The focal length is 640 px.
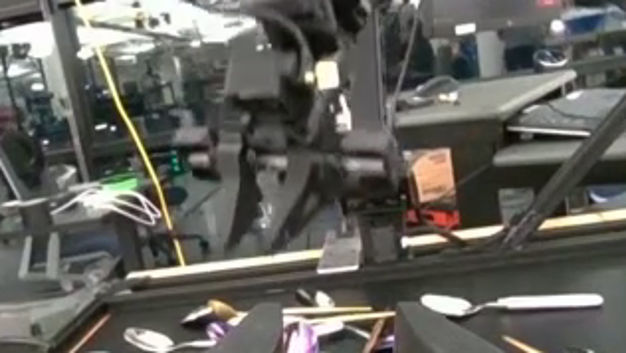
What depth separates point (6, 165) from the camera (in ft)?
9.972

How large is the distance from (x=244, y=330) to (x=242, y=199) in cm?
40.6

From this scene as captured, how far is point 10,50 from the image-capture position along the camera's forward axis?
11.036 feet

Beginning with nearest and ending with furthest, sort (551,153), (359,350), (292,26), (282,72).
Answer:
(282,72) → (292,26) → (359,350) → (551,153)

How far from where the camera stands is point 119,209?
7.001 feet

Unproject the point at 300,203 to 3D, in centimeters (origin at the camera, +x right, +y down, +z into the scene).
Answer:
(-1.0, 2.0, 47.4)

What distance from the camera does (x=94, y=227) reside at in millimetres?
2114

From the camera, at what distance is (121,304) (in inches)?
31.23

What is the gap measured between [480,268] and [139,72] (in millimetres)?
3096

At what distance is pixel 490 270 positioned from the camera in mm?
734

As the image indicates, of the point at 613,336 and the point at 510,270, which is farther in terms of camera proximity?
the point at 510,270

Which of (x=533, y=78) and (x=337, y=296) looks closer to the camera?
(x=337, y=296)

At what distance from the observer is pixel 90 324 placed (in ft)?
2.462

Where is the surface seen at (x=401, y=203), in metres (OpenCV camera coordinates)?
(0.101, 0.032, 0.754)

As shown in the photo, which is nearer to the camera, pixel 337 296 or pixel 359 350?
pixel 359 350

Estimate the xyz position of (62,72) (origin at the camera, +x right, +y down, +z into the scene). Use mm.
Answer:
(-1324, -545, 3341)

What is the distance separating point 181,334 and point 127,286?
0.194m

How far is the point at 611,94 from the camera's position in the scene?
134.4 centimetres

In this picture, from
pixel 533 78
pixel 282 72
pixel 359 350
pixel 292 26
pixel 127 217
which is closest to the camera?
pixel 282 72

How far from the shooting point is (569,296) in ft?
2.043

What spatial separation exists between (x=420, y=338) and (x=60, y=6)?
3.614m

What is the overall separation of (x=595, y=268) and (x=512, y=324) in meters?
0.161

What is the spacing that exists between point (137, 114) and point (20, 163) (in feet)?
2.258
